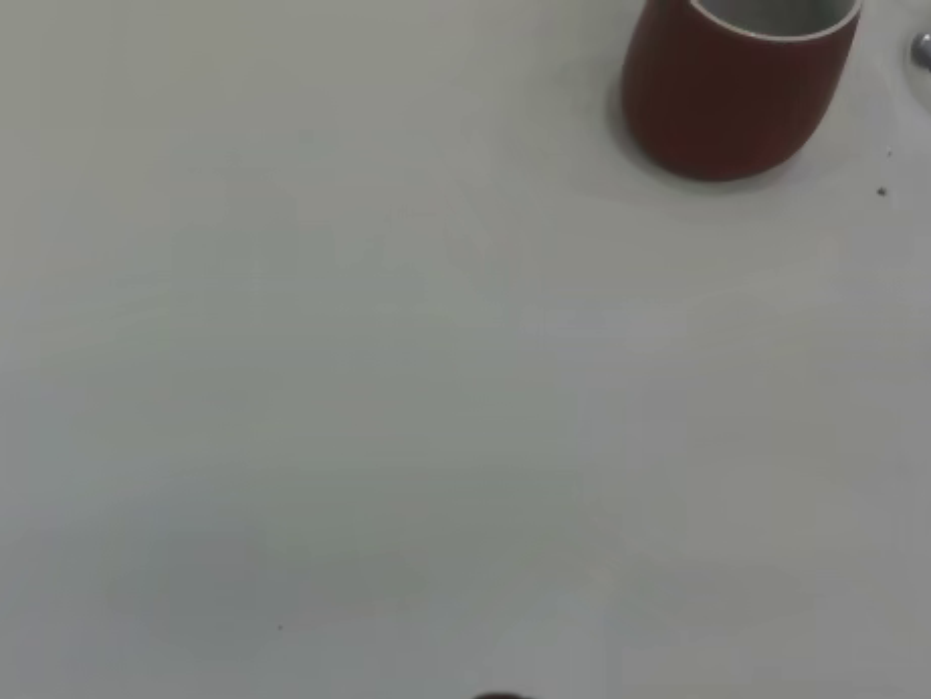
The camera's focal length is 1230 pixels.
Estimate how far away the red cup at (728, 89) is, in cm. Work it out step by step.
Actual size ≈ 8.8 cm
Edges: (623, 89), (835, 89)
Size in pixels = 835 − 623 = 212 px
Depth = focal length × actual size ÷ size in pixels = 1230 × 8.8 ÷ 212 = 51.1 cm
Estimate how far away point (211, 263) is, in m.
0.546
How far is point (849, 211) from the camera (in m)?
0.565
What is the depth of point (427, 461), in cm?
50.7
